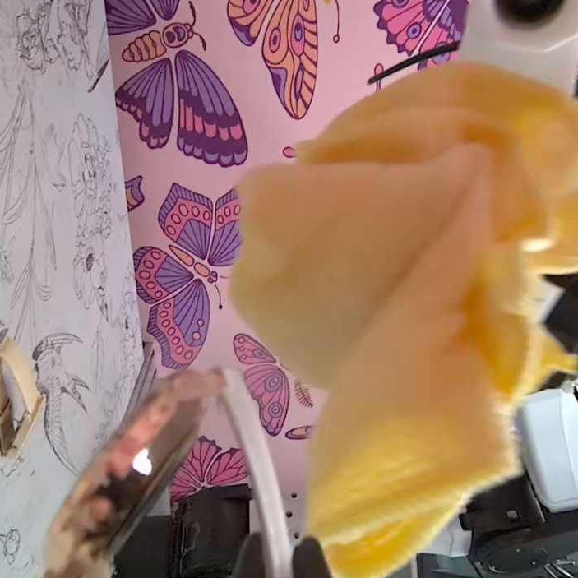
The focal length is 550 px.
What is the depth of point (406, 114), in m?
0.140
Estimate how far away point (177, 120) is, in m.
0.705
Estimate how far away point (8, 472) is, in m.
0.354
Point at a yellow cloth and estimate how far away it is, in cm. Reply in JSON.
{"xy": [451, 193], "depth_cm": 12.4}
